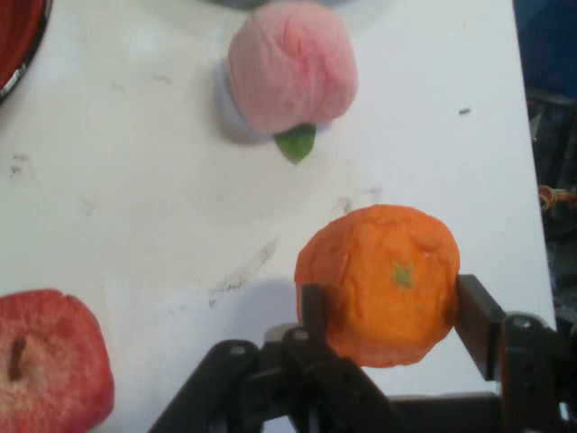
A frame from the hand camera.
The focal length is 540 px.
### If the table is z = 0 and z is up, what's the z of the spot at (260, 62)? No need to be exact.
2 in

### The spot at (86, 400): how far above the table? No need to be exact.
2 in

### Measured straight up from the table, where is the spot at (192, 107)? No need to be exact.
0 in

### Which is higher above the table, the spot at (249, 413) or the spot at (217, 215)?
The spot at (249, 413)

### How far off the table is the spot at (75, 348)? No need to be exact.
2 in

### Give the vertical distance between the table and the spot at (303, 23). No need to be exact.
2 in

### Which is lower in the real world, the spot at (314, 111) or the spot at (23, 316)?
The spot at (314, 111)

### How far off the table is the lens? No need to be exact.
12 in

